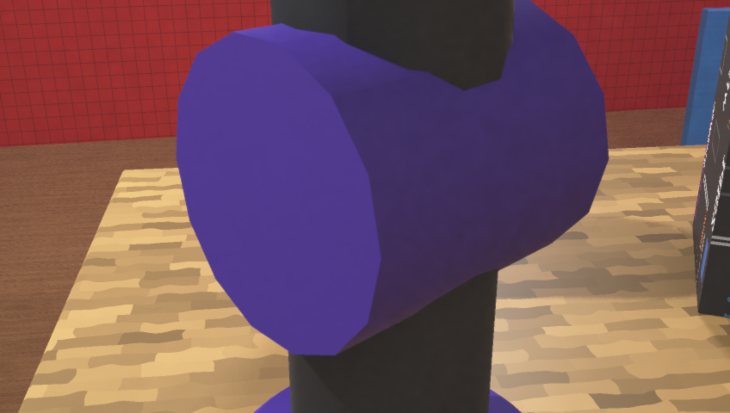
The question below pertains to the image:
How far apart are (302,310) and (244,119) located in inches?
1.65

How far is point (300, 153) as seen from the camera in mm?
157

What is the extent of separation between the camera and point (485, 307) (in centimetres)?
19.4

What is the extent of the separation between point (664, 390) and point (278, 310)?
19.4 cm

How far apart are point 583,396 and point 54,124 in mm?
3311

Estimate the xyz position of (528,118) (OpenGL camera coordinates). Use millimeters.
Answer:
(35, 19, -173)

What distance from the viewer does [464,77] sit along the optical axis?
16.4 centimetres

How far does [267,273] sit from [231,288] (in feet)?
0.06

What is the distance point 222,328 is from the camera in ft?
1.16

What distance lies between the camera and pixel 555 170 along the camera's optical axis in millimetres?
181

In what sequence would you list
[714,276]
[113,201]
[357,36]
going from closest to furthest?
[357,36]
[714,276]
[113,201]

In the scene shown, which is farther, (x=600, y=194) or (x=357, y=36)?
(x=600, y=194)

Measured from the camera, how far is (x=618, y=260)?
0.41m

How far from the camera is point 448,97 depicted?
0.16 meters

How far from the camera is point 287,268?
172 millimetres

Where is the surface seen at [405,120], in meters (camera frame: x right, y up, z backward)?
(0.008, 0.016, -0.153)

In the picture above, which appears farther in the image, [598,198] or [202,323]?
[598,198]

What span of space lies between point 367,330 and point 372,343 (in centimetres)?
2.2

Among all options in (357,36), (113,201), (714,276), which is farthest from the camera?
(113,201)

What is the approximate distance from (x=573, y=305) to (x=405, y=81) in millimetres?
240

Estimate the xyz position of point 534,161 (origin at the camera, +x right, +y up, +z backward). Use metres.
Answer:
(0.037, 0.010, -0.175)

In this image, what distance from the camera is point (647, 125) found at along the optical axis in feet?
11.63

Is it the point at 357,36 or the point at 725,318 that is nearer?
the point at 357,36
